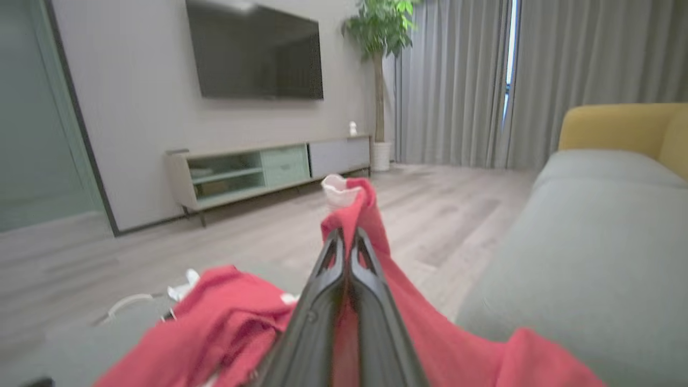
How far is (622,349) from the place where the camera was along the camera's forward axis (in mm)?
330

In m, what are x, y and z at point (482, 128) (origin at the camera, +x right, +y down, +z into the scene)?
(1.627, -1.023, 3.110)

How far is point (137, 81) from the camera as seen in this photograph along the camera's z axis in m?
1.663

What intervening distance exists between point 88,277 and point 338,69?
2771 millimetres

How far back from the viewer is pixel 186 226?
1906mm

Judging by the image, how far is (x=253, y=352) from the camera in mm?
287

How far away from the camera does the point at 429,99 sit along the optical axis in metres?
3.413

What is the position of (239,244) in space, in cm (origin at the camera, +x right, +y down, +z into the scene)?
(-62.0, 17.5, 156.0)

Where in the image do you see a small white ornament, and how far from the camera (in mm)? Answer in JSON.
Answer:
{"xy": [353, 128], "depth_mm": 3008}

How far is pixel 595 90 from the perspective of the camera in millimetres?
2381

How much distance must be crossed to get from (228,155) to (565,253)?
2128mm

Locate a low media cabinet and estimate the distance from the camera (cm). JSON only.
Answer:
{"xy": [258, 169], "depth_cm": 206.6}

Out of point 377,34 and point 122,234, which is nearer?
point 122,234

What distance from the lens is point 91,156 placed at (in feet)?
5.131

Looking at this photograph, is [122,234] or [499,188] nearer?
[122,234]

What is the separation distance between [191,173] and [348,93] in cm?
199.7

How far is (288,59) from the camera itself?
2.341 meters

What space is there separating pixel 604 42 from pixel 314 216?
302.1 centimetres

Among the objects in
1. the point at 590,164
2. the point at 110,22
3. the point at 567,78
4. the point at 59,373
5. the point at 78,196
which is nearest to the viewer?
the point at 59,373
